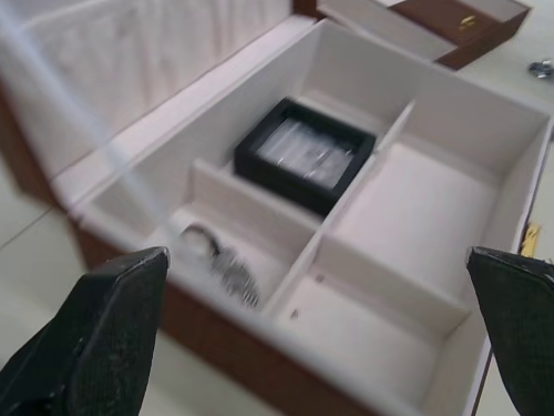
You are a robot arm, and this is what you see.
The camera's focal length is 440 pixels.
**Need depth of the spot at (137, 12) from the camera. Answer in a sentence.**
In camera coordinates, the spot at (137, 12) has a depth of 20.4 cm.

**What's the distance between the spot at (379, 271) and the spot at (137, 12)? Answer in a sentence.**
A string stretched from the spot at (379, 271) to the spot at (137, 12) would measure 16.7 cm.

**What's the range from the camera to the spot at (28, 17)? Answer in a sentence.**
The z-distance from the camera to the spot at (28, 17) is 16.2 cm.

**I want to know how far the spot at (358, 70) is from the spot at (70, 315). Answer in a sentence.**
The segment joining the spot at (358, 70) and the spot at (70, 315) has a length of 28.0 cm.

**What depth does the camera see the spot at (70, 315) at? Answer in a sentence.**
The distance between the lens and the spot at (70, 315) is 6.7 cm.

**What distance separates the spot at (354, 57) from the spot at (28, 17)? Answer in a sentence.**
The distance from the spot at (354, 57) to the spot at (28, 17) is 20.6 cm.

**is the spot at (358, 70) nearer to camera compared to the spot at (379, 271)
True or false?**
False

